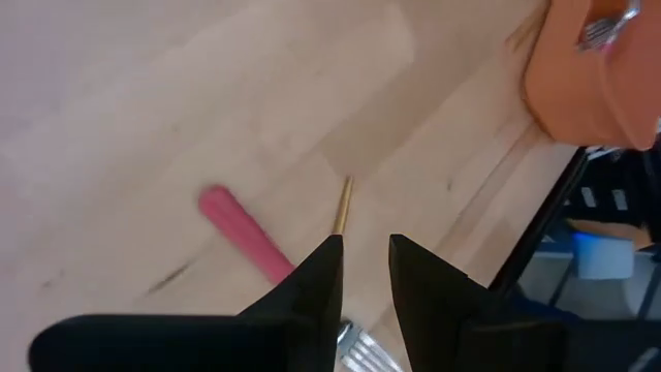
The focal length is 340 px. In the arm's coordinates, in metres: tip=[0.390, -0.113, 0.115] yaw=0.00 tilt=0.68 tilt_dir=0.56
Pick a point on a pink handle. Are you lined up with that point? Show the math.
Pink handle: at (245, 233)
Where the gripper would land if it went straight down: (244, 219)
Error right in the picture ≈ 0.001 m
Error up in the picture ≈ -0.008 m
Picture right, in the arm's axes = (cos(yaw), sin(yaw)) = (cos(0.00), sin(0.00)) = (1.000, 0.000)
Picture up, in the arm's axes = (-sin(yaw), cos(yaw)) = (0.000, 1.000)
Move = error right × picture right + error up × picture up = 0.001 × (1.000, 0.000) + (-0.008) × (0.000, 1.000) = (0.001, -0.008) m
Goal = tip + move = (0.390, -0.113) + (0.001, -0.008) = (0.391, -0.121) m
Distance to move = √(0.001² + (-0.008)²) = 0.008 m
Lined up (within 0.02 m)? 0.008 < 0.02, so yes
